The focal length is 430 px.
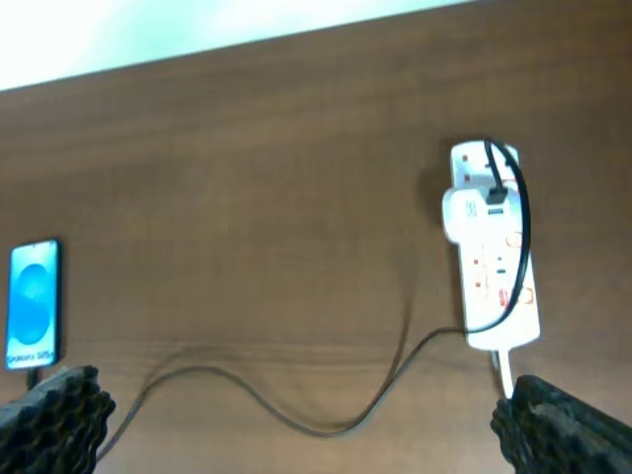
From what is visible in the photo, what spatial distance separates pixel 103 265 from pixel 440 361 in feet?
1.370

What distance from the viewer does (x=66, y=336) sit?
1.713 feet

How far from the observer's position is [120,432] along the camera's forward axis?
0.481 metres

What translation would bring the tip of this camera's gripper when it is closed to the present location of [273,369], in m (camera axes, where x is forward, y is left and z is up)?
(0.369, 0.045, -0.109)

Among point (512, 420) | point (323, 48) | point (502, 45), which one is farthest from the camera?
point (323, 48)

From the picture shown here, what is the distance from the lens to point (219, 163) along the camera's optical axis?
1.755ft

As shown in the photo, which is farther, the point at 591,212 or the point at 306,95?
the point at 306,95

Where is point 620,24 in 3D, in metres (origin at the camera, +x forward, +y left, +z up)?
(0.475, -0.338, 0.236)

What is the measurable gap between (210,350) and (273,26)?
0.406 m

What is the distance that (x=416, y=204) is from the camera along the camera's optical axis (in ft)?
1.558

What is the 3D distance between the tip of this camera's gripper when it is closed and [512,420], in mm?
46

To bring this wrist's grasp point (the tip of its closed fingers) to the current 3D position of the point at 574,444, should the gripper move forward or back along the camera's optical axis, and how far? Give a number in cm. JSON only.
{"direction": "back", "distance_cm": 2.2}

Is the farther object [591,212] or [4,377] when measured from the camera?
[4,377]

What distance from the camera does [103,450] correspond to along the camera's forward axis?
0.480 metres

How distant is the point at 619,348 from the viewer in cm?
40.5

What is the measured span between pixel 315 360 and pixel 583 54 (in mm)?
449

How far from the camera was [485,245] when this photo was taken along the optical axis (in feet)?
1.392

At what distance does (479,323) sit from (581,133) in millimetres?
234

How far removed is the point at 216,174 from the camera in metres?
0.532

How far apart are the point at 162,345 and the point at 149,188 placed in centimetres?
19.9

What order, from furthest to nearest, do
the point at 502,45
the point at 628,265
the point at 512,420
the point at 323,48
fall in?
the point at 323,48 → the point at 502,45 → the point at 628,265 → the point at 512,420

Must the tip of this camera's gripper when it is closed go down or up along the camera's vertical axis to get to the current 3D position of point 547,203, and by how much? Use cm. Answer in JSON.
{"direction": "up", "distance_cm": 7.0}

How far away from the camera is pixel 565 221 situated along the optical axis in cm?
44.1

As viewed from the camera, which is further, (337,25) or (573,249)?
(337,25)

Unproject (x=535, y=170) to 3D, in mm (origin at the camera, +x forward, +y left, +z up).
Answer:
(458, -234, 71)

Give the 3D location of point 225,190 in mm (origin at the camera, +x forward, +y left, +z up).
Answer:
(524, 111, 58)

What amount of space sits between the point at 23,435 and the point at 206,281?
44.2 cm
